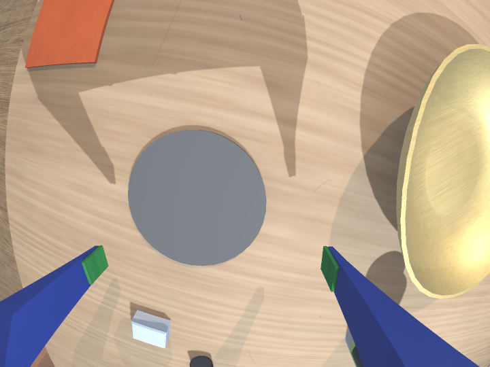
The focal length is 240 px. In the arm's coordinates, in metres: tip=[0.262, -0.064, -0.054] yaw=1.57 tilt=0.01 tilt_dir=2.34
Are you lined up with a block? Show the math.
Block: at (150, 329)
Where the gripper would land: (216, 223)
Offset right in the picture ~ -0.059 m
Offset up in the picture ~ -0.088 m
Picture right, in the arm's axes = (cos(yaw), sin(yaw)) = (cos(1.57), sin(1.57)) = (0.001, 1.000)
Picture up, in the arm's axes = (-sin(yaw), cos(yaw)) = (-1.000, 0.001)
Move = offset right * picture right + offset up * picture up = -0.059 * (0.001, 1.000) + (-0.088) * (-1.000, 0.001) = (0.088, -0.059) m
New position = tip + move = (0.262, -0.064) + (0.088, -0.059) = (0.350, -0.123) m
Length of the move = sqrt(0.088**2 + (-0.059)**2) = 0.106 m
Lined up (within 0.02 m)? 0.106 >= 0.02, so no
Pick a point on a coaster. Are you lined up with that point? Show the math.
Coaster: at (197, 197)
Where the gripper would land: (216, 223)
Offset right in the picture ~ -0.010 m
Offset up in the picture ~ 0.017 m
Picture right, in the arm's axes = (cos(yaw), sin(yaw)) = (cos(1.57), sin(1.57)) = (0.001, 1.000)
Picture up, in the arm's axes = (-sin(yaw), cos(yaw)) = (-1.000, 0.001)
Move = offset right * picture right + offset up * picture up = -0.010 * (0.001, 1.000) + 0.017 * (-1.000, 0.001) = (-0.017, -0.010) m
New position = tip + move = (0.262, -0.064) + (-0.017, -0.010) = (0.245, -0.074) m
Length of the move = sqrt((-0.017)**2 + (-0.010)**2) = 0.01972 m
Lined up (within 0.02 m)? 0.01972 < 0.02, so yes
